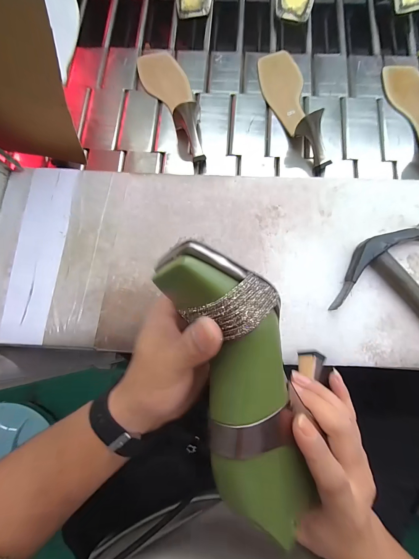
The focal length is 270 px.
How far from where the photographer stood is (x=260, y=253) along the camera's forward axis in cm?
35.1

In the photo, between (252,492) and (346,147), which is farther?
(346,147)

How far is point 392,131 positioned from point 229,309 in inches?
19.09

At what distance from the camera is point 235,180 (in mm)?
377

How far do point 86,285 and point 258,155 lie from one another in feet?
1.110

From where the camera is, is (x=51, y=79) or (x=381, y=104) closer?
(x=51, y=79)

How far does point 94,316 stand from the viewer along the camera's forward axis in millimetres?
337

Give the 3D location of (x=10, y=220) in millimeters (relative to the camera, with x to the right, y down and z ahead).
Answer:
(-272, -80, 365)

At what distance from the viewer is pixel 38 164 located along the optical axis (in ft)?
1.478

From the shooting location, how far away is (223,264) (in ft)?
0.562

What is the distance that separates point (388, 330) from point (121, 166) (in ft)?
1.505

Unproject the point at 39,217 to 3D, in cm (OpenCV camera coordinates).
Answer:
(-23.3, -8.4, 36.7)

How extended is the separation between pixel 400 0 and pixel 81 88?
0.589 m

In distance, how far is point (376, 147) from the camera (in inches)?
17.60

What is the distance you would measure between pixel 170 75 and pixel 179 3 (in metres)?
0.164

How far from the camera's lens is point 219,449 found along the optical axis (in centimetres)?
18.2

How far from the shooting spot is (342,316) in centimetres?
33.2

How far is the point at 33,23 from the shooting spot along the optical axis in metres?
0.253

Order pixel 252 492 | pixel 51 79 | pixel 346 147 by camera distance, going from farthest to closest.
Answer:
pixel 346 147 > pixel 51 79 > pixel 252 492

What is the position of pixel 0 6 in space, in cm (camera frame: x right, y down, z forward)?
(-19.1, -24.9, 24.5)

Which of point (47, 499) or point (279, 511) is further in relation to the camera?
point (47, 499)

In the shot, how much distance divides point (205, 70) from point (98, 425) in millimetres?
574

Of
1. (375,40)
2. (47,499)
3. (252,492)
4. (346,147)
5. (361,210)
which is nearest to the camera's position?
(252,492)
